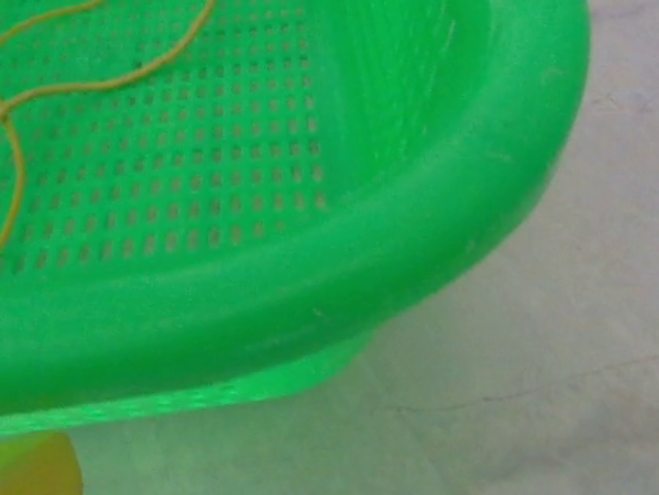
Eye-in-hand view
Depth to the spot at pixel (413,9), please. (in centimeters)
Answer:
13.8 cm
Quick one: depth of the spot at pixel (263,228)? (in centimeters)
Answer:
18.9 cm
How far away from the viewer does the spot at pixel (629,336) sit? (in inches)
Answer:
6.2 in
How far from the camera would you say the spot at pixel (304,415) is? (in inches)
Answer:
6.1 in
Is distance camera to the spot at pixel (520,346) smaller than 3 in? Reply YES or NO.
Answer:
NO
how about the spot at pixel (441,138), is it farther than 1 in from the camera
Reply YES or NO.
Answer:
YES
